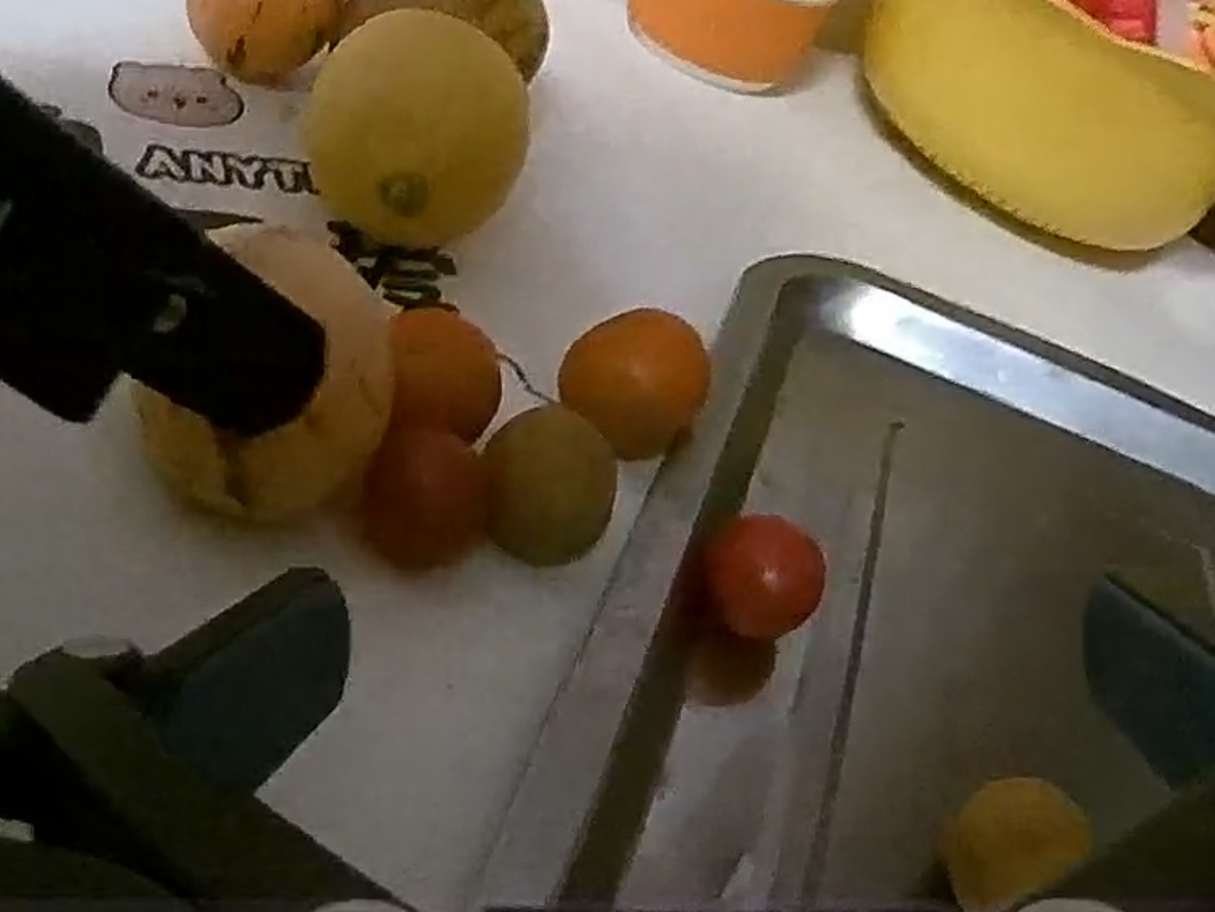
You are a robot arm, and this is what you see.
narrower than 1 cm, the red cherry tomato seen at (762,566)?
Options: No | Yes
No
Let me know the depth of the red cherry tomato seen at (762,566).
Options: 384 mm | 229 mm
229 mm
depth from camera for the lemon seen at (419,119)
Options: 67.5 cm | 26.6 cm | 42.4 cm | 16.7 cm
26.6 cm
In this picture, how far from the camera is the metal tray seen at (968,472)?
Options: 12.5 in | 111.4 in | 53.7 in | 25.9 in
12.5 in
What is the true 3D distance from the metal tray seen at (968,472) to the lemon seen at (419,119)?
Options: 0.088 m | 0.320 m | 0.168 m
0.168 m
